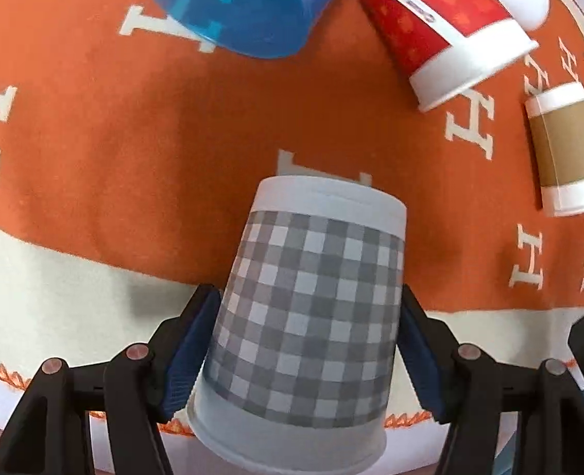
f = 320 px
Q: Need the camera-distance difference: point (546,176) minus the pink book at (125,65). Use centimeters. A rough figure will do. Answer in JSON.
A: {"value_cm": null}
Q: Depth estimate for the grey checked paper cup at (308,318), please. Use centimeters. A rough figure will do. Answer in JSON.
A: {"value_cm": 8}
